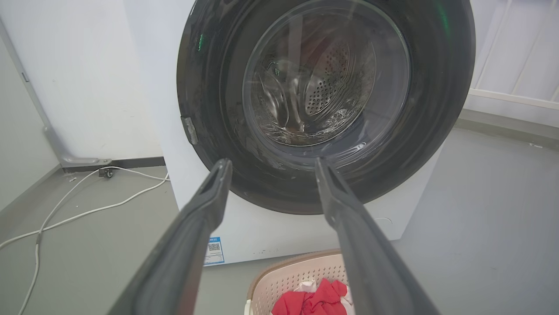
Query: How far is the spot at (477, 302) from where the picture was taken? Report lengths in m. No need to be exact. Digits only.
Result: 0.52
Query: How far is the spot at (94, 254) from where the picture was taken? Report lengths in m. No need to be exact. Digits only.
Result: 0.68
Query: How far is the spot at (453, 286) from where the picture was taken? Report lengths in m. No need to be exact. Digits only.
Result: 0.57
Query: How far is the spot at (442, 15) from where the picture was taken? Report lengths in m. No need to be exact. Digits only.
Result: 0.32
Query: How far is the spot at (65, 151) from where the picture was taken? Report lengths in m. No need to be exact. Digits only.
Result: 1.00
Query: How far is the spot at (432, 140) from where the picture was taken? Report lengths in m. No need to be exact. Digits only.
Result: 0.43
